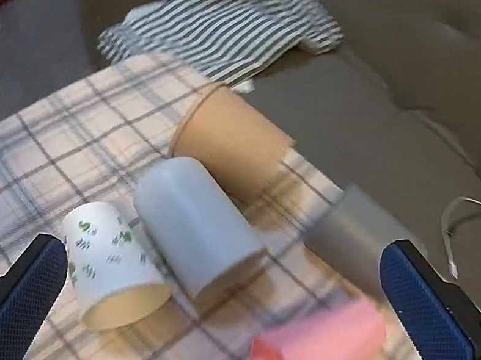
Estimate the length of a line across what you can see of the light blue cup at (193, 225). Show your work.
Actual size ≈ 6.5 cm
Opposite edges: (158, 250), (230, 201)
Apparent size = √((230 - 158)² + (250 - 201)²) = 87 px
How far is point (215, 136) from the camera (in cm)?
31.5
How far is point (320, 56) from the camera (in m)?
0.89
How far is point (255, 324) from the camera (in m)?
0.28
